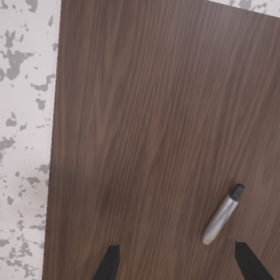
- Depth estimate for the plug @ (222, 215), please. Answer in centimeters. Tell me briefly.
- In camera coordinates, the plug @ (222, 215) has a depth of 13.3 cm.
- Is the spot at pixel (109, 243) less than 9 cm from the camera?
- No.
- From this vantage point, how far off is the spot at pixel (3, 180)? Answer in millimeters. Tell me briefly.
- Along the camera's viewing axis, the spot at pixel (3, 180) is 155 mm out.
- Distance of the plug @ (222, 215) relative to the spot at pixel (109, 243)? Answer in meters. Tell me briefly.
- The spot at pixel (109, 243) and the plug @ (222, 215) sit about 0.087 m from each other.
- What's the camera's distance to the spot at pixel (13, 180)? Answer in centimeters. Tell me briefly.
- Relative to the camera, the spot at pixel (13, 180) sits at a depth of 15.4 cm.
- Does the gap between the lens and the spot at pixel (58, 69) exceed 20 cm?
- No.
